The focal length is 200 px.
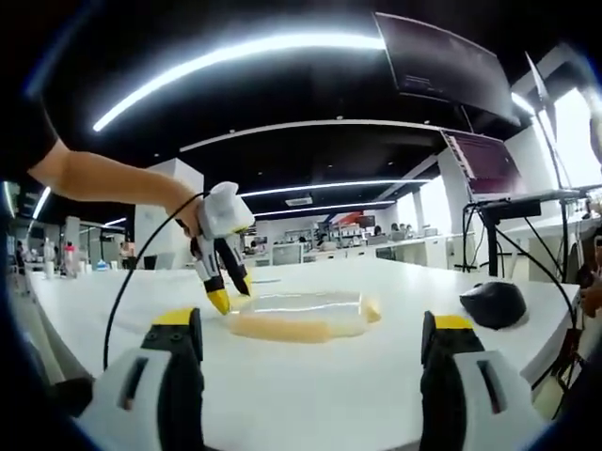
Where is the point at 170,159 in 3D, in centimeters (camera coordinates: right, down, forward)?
(-254.9, -124.7, 276.7)

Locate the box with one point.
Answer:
[301,315]

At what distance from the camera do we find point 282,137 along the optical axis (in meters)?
3.011

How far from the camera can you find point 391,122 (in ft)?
8.600

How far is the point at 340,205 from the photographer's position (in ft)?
17.708

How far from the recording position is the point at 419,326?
0.174m

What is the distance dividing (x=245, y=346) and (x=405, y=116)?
3477 mm

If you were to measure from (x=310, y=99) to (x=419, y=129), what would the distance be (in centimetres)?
205.0

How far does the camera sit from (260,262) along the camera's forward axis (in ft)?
8.626

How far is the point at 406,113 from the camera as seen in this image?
2511mm

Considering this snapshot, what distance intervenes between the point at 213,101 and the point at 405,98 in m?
2.637

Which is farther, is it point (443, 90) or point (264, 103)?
point (264, 103)

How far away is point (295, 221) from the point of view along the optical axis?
17.581 ft

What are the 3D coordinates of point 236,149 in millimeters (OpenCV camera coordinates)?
(-1323, -1380, 3133)

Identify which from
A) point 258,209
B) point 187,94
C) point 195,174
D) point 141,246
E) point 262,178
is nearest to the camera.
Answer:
point 187,94

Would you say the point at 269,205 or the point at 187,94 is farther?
the point at 269,205

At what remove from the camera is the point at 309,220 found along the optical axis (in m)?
5.374

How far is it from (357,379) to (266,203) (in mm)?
5262

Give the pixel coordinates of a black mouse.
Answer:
(494, 302)
